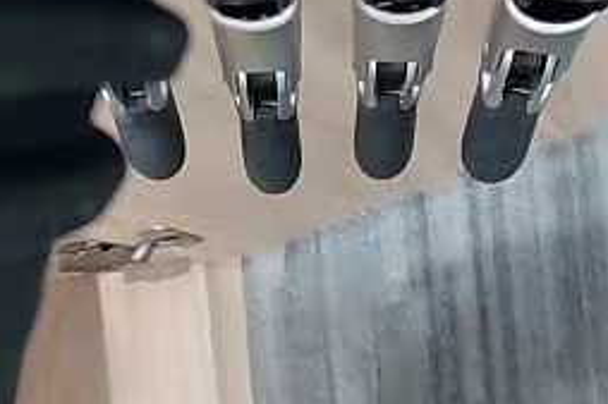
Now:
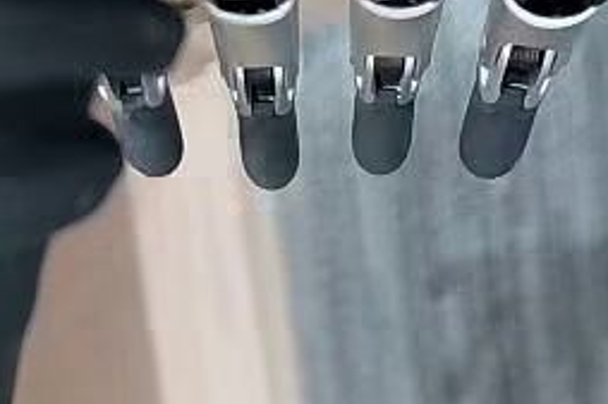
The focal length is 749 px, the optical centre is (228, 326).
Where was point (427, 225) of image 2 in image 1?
out of view
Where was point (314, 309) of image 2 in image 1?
out of view
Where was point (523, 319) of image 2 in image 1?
out of view
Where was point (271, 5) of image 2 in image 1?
on the gripper
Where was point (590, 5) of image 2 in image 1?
on the gripper
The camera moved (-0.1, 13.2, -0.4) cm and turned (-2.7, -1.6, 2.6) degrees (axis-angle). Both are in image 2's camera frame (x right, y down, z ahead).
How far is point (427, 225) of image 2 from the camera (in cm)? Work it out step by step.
In image 1: out of view, so can't triangulate
Depth by eye ~ 63.4 cm
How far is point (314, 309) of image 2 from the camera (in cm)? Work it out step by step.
In image 1: out of view, so can't triangulate
Depth by eye ~ 69.0 cm
